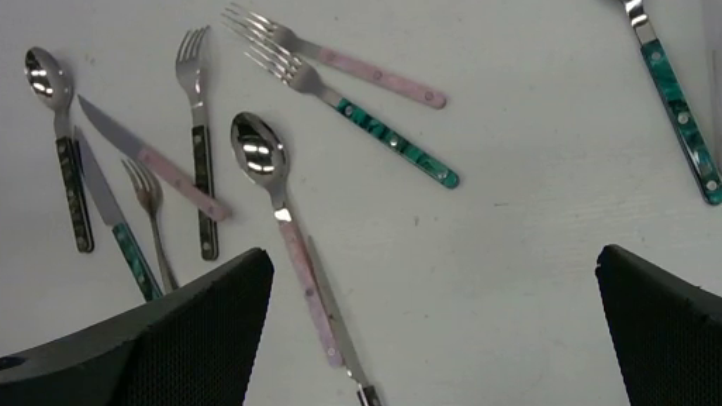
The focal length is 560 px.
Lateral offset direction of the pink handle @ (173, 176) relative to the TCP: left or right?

left

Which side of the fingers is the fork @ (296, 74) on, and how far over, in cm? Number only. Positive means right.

-11.9

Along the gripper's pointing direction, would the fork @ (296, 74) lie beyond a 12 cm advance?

yes

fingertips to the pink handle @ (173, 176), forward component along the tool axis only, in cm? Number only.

21.7

